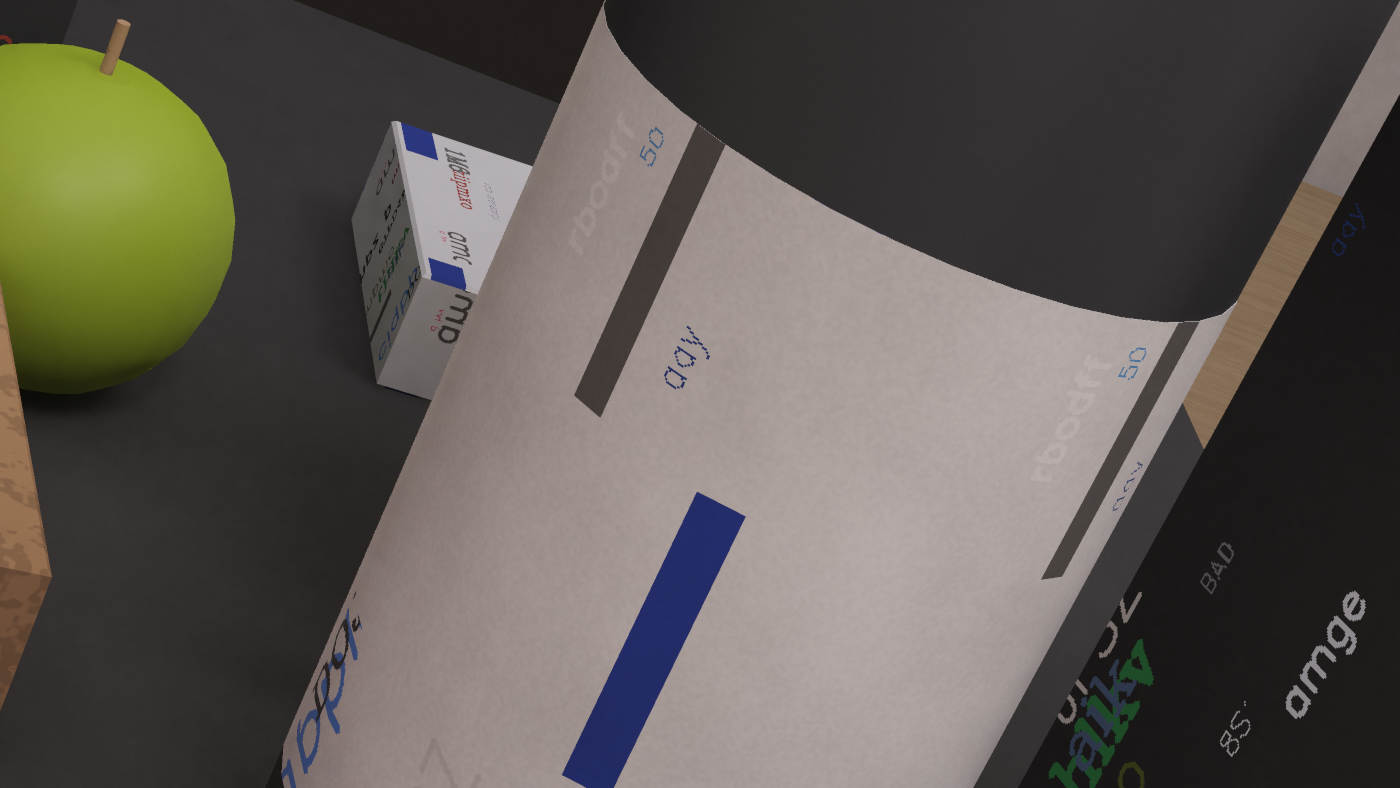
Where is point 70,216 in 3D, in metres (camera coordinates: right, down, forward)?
(-0.110, -0.031, 0.524)

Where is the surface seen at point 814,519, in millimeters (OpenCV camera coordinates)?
(13, 15, 351)

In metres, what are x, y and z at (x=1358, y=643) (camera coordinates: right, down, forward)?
(0.087, 0.033, 0.398)

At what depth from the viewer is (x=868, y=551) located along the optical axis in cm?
35.4

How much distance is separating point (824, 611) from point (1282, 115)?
0.259ft

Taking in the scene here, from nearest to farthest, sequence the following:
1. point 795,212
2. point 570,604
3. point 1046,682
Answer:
point 795,212
point 570,604
point 1046,682

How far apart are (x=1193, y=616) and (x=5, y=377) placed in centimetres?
19.5

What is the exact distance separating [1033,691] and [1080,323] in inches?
11.44

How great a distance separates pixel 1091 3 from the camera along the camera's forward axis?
0.33m

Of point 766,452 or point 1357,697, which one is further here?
point 1357,697

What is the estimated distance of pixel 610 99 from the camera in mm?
358

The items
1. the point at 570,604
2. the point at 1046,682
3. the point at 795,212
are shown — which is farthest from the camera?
the point at 1046,682

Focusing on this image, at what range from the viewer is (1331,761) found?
1.309 ft

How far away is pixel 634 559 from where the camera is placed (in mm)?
358

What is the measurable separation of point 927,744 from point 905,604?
0.081ft

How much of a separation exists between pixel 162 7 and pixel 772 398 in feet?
1.50

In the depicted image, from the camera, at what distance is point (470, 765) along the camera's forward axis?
0.37 metres

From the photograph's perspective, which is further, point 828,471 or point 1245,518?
point 1245,518

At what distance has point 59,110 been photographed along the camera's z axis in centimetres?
52.9

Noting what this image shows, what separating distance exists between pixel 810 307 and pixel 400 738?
0.273ft

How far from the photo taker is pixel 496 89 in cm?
82.1

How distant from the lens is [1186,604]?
0.43 m
